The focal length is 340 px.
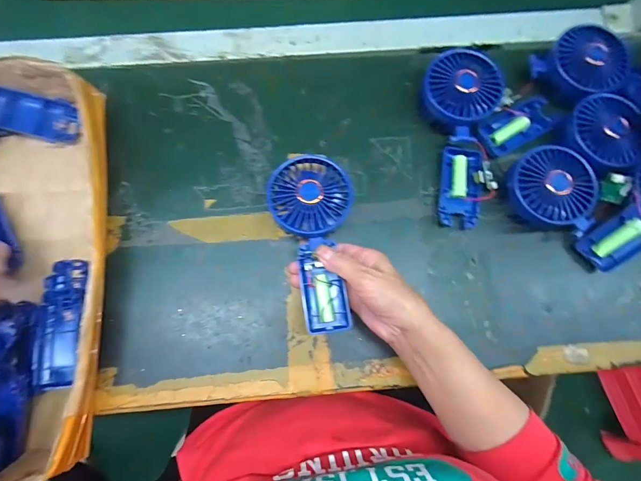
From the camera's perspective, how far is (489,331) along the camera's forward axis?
375 millimetres

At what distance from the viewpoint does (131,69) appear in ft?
1.346

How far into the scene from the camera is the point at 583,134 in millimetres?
390

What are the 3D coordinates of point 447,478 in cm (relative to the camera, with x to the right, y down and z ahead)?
(9.0, 17.0, 23.8)

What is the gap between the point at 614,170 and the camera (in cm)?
38.0

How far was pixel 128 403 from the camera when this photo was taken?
1.096ft

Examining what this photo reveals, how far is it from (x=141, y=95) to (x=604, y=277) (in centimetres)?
57.0

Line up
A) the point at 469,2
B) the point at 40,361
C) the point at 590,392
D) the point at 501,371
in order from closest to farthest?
1. the point at 40,361
2. the point at 501,371
3. the point at 469,2
4. the point at 590,392

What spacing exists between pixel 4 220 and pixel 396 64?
18.82 inches

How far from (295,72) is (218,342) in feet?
1.096

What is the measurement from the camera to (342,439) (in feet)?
1.078

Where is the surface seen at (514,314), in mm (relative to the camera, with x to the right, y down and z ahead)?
(215, 83, 383)

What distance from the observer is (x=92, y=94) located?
36.4 cm

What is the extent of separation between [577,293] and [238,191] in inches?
15.64

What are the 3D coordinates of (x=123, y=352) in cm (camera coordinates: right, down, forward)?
(-21.0, 11.9, 34.5)

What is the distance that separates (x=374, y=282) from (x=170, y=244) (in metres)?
0.228

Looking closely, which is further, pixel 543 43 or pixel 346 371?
pixel 543 43

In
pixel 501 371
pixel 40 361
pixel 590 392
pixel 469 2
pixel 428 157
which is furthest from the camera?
pixel 590 392

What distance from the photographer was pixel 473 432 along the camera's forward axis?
0.306m

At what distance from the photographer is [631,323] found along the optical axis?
38.9 centimetres

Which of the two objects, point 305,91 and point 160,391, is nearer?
point 160,391

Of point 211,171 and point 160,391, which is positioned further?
point 211,171

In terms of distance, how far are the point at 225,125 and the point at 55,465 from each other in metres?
0.376
